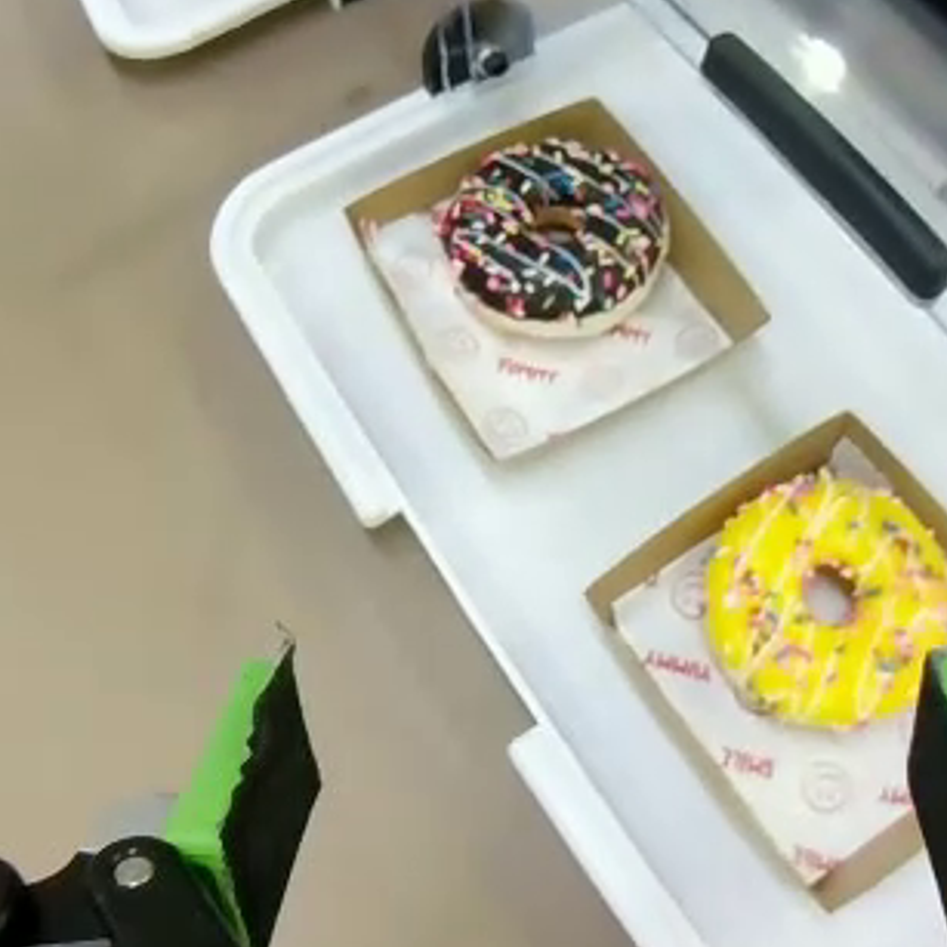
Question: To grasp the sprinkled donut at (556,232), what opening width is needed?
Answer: around 9.5 centimeters

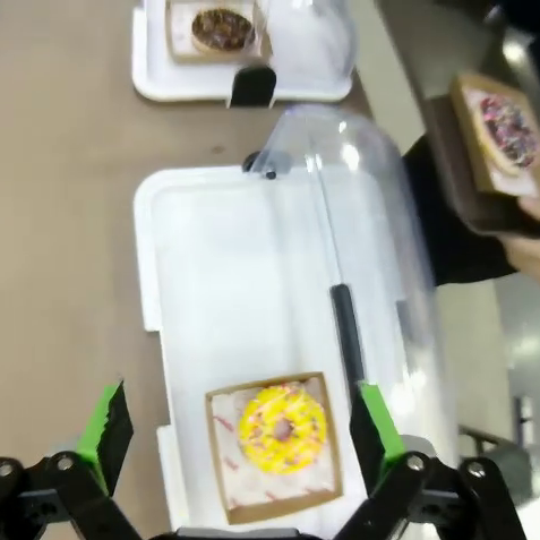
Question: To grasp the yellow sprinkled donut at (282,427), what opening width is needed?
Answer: around 9.0 centimeters

